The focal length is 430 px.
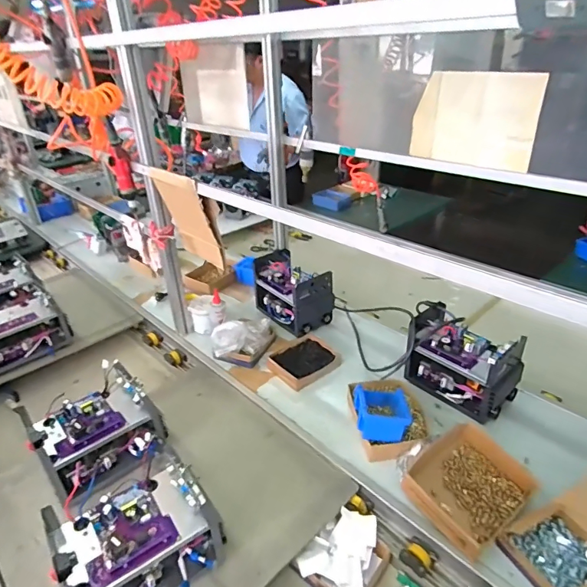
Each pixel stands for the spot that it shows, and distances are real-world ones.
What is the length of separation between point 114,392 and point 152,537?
1.360 feet

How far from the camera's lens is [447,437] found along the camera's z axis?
967 millimetres

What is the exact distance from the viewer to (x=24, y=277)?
1.66 m

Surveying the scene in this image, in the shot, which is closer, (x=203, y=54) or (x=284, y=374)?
(x=284, y=374)

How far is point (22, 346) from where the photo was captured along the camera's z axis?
1378 mm

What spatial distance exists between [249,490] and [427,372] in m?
0.55

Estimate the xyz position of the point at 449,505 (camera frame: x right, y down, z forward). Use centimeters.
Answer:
(31.2, 42.4, 87.0)

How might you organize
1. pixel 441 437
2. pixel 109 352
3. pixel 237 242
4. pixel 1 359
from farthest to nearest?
1. pixel 237 242
2. pixel 109 352
3. pixel 1 359
4. pixel 441 437

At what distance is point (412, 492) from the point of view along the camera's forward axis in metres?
0.85

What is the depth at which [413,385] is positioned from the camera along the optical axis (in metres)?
1.23

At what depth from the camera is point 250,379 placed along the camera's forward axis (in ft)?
4.18

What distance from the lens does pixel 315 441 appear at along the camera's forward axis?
1.04 m

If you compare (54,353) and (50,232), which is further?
(50,232)

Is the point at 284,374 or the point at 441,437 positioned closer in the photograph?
the point at 441,437

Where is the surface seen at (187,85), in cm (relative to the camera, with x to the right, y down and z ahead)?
(-43.7, -85.7, 179.1)

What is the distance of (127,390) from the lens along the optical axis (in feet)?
3.30

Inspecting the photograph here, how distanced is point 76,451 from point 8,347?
0.65m

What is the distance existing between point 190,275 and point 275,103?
763mm

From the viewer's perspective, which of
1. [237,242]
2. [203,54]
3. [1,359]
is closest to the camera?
[1,359]

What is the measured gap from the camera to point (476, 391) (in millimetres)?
1121

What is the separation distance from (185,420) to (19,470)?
387 mm

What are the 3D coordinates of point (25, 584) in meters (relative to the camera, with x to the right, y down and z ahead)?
(-0.489, 0.531, 0.795)

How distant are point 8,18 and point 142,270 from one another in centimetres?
102.1
